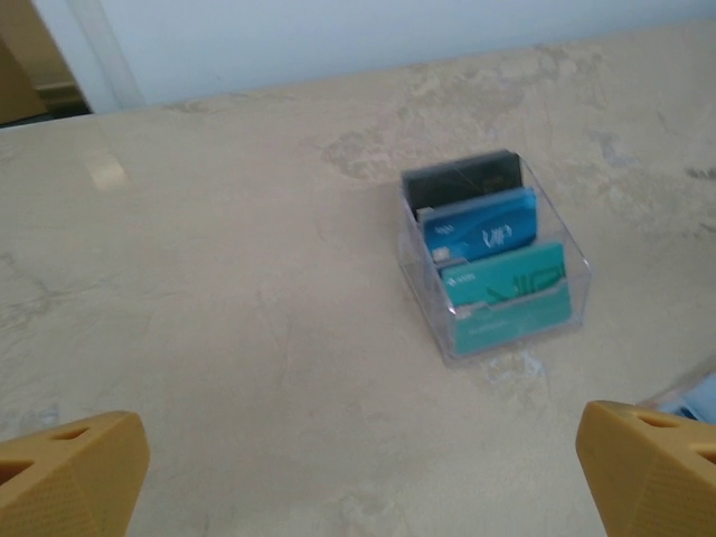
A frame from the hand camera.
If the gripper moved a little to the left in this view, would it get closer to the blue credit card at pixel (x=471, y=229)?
no
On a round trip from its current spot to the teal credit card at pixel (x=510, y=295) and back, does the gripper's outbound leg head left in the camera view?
no
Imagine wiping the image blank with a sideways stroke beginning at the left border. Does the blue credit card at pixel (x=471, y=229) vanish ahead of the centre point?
no
